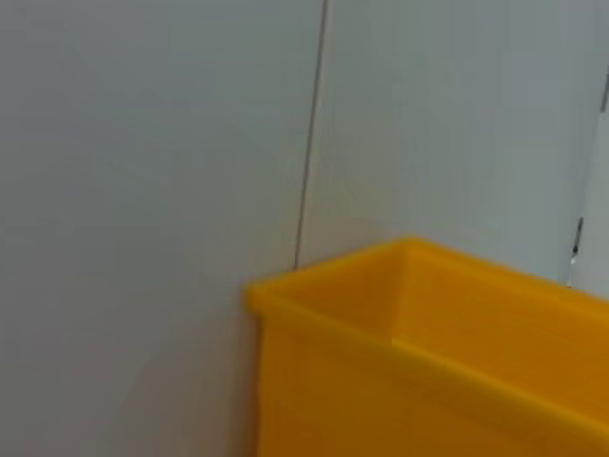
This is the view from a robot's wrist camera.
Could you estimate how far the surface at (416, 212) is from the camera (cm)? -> 63.1 centimetres.
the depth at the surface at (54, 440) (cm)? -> 42.5 centimetres.
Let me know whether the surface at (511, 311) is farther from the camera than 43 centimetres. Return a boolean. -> True
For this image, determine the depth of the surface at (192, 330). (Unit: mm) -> 479 millimetres.
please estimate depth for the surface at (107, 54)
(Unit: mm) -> 390 millimetres.
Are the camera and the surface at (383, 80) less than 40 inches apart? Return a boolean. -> True
